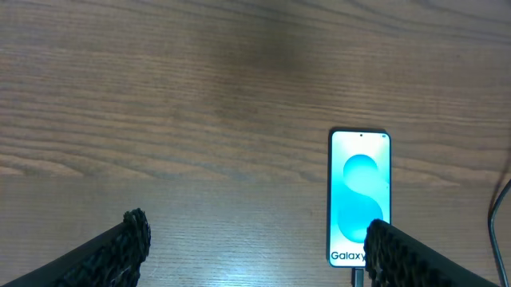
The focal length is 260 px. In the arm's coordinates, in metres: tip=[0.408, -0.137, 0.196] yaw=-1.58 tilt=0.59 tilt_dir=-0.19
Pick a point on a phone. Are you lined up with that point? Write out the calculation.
Phone: pixel (359, 146)
Where the gripper would land: (234, 194)
Error right in the picture ≈ 0.145 m
Error up in the picture ≈ 0.056 m
Picture right, in the arm's axes = (cos(yaw), sin(yaw)) = (cos(-1.58), sin(-1.58)) = (-0.009, -1.000)
Picture up, in the arm's axes = (-sin(yaw), cos(yaw)) = (1.000, -0.009)
Move = error right × picture right + error up × picture up = 0.145 × (-0.009, -1.000) + 0.056 × (1.000, -0.009) = (0.055, -0.146) m
Goal = tip + move = (0.408, -0.137) + (0.055, -0.146) = (0.463, -0.283) m
Length of the move = √(0.055² + (-0.146)²) = 0.156 m
Lined up (within 0.02 m)? 0.156 ≥ 0.02, so no
